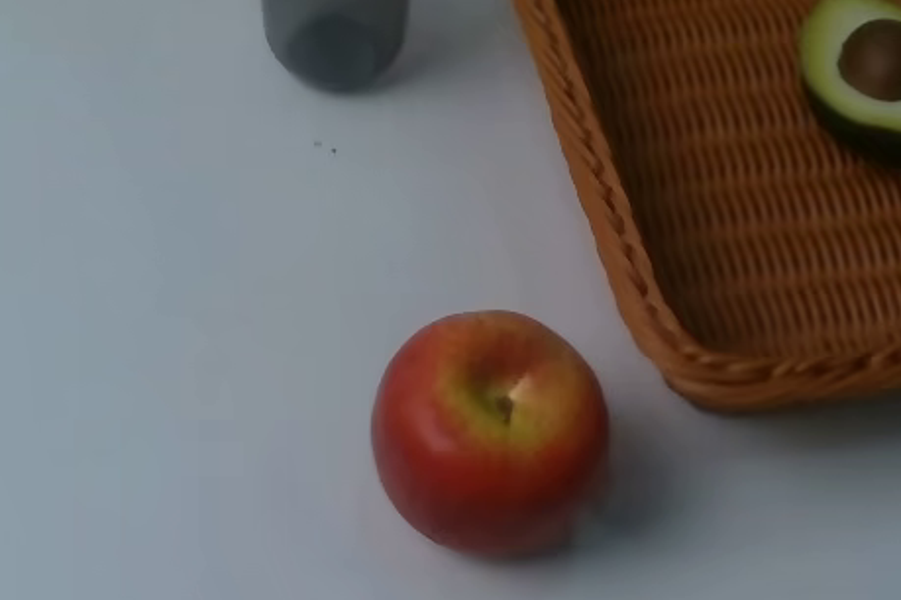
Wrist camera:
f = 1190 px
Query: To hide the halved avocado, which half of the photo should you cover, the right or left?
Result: right
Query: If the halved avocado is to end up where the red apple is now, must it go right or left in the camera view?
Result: left
